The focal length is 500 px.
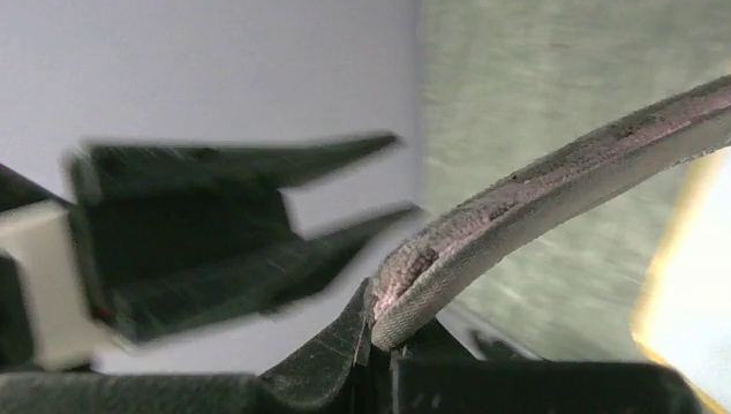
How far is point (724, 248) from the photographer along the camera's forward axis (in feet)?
1.003

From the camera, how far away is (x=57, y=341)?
195 mm

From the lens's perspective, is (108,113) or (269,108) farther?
(269,108)

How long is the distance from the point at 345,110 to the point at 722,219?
1.492ft

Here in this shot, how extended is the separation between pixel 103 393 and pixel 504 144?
519 millimetres

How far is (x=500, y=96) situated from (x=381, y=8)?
223mm

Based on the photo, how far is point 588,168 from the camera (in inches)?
3.72

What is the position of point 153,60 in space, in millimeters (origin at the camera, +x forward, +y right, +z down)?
(573, -228, -158)

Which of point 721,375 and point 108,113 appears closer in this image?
point 721,375

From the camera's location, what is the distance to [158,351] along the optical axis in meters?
0.627

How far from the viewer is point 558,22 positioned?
427 mm

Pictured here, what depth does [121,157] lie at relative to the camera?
0.200 meters

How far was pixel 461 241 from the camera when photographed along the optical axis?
99 mm

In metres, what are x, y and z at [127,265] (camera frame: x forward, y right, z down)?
(0.197, -0.089, 0.022)

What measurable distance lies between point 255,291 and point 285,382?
13.6cm

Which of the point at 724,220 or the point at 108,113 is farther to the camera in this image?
the point at 108,113

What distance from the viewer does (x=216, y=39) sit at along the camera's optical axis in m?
0.589

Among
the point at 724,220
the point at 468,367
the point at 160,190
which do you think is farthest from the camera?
the point at 724,220

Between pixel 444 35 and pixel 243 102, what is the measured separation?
9.92 inches

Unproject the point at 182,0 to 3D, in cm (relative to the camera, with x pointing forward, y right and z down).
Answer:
(57.0, -19.6, -22.3)

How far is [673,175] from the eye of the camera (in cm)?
33.8

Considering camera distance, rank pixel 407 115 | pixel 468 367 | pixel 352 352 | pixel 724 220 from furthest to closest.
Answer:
pixel 407 115
pixel 724 220
pixel 352 352
pixel 468 367

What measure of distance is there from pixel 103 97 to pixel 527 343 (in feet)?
1.722
